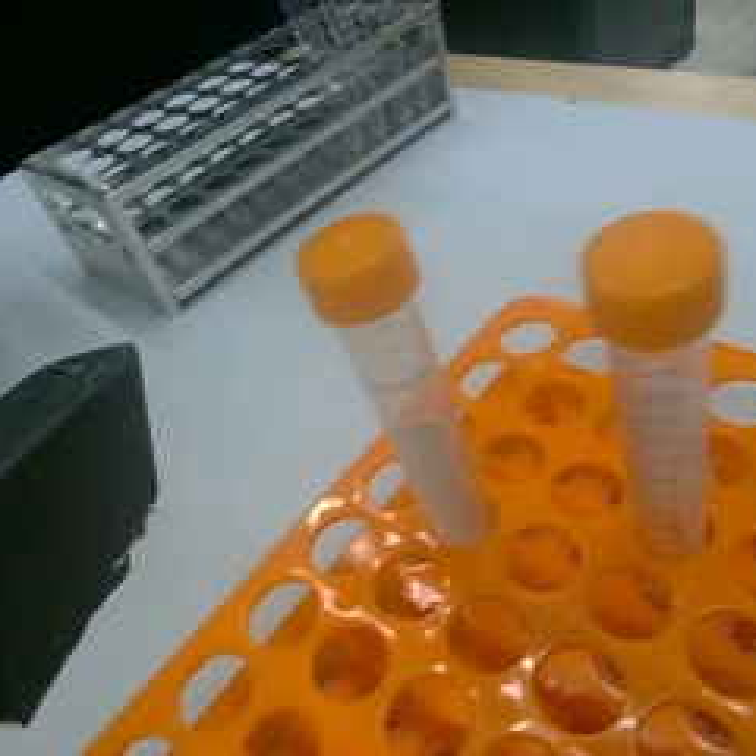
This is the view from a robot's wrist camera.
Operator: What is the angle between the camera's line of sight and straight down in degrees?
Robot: 49
